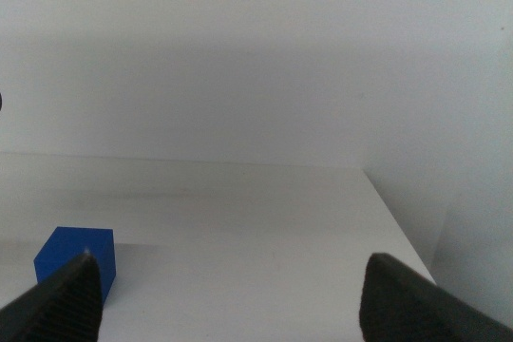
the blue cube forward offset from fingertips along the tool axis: 227 mm
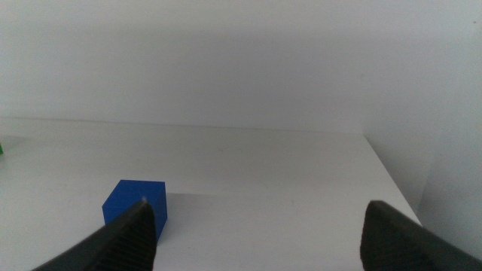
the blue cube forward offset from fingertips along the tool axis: 226 mm
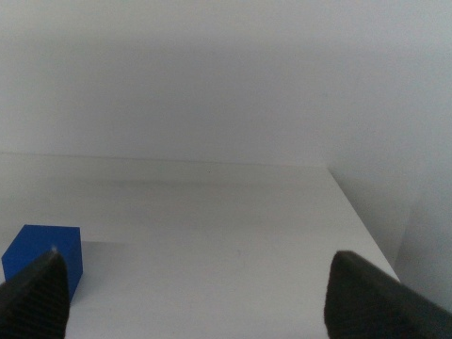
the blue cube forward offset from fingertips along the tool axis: 227 mm
